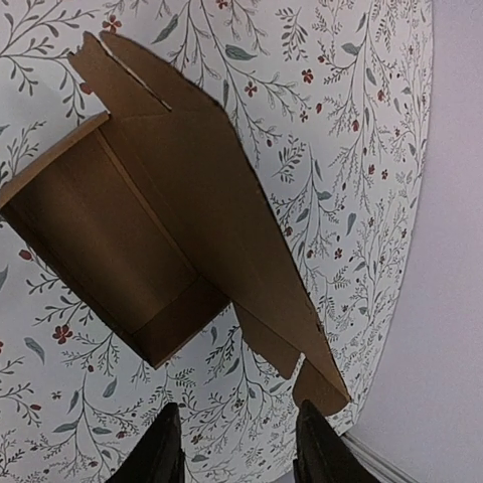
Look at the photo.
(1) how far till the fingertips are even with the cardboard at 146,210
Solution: 187mm or so.
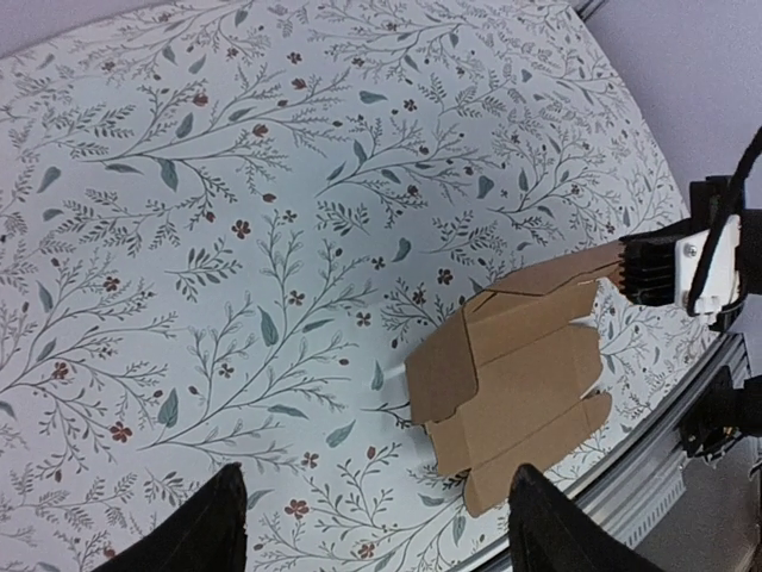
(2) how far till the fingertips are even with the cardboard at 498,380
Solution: 220mm or so.
